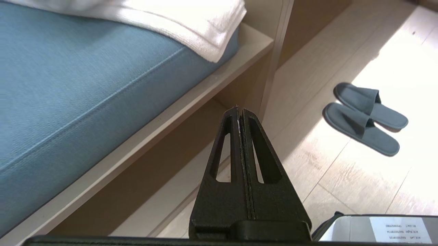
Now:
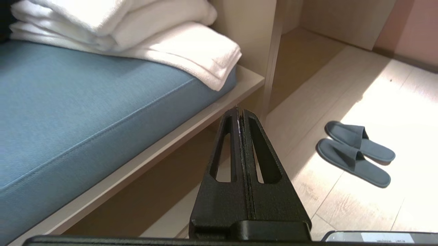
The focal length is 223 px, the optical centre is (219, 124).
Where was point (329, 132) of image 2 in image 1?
[338, 95]
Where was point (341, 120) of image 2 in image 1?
[353, 81]
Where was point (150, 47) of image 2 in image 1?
[123, 3]
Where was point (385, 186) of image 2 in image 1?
[393, 155]
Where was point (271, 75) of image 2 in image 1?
[282, 36]
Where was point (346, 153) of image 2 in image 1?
[355, 121]
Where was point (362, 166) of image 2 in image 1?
[371, 133]
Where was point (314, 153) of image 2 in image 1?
[321, 119]
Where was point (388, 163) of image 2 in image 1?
[398, 130]
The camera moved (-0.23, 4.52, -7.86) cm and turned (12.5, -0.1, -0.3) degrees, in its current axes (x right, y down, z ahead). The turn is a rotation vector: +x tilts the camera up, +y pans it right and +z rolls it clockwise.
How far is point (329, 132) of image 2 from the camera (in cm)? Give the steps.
Match in image 1: (338, 95)
Lens distortion: small
With the camera's turn undone = (338, 95) rotated by (-12.5, 0.1, 0.3) degrees = (338, 144)
Disparity in y = 144 − 132 = 12 px
Pixels from centre = 144 − 124 = 20 px
Depth = (focal length × move down − pixels from centre × move ahead) ÷ disparity = (223 × 4.52 − 20 × (-7.86)) ÷ 12 = (1007.96 − (-157.2)) ÷ 12 = 1165.16 ÷ 12 = 97.1 cm
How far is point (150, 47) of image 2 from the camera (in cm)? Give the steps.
Match in image 1: (123, 3)
Lens distortion: small
With the camera's turn undone = (123, 3) rotated by (-12.5, 0.1, 0.3) degrees = (132, 60)
Disparity in x = 132 − 150 = -18 px
Pixels from centre = 132 − 219 = -87 px
Depth = (focal length × move right − pixels from centre × move ahead) ÷ disparity = (223 × (-0.23) − (-87) × (-7.86)) ÷ (-18) = (-51.29 − 683.82) ÷ (-18) = -735.11 ÷ (-18) = 40.8 cm
